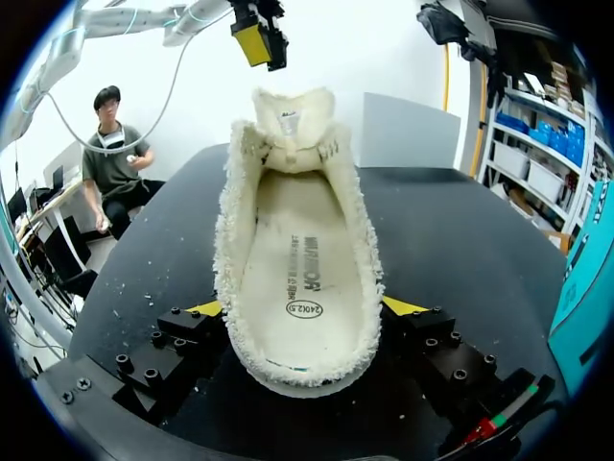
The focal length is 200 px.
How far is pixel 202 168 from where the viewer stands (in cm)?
38.2

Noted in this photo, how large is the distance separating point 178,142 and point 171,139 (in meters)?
0.08

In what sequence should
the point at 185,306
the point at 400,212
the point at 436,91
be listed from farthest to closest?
the point at 436,91 > the point at 400,212 > the point at 185,306

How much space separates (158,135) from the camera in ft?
3.89

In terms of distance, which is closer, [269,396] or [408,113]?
[269,396]

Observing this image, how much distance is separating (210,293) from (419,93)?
6.088ft

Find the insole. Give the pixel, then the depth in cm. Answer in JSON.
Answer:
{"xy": [299, 250], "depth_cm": 13.0}

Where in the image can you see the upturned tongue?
(288,115)

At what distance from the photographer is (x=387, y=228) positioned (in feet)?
0.64

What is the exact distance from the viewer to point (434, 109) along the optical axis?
0.31 meters

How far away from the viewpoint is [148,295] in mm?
118

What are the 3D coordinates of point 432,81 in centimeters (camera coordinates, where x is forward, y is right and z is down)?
(103.1, 96.5, -112.6)

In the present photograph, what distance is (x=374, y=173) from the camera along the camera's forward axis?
330 millimetres

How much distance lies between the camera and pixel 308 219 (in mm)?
152

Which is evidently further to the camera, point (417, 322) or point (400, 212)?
point (400, 212)

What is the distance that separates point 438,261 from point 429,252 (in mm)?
14

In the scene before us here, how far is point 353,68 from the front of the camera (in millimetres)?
1167

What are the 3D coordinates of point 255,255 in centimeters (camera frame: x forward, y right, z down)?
(12.3, -3.2, 1.8)

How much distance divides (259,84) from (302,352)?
5.249 feet
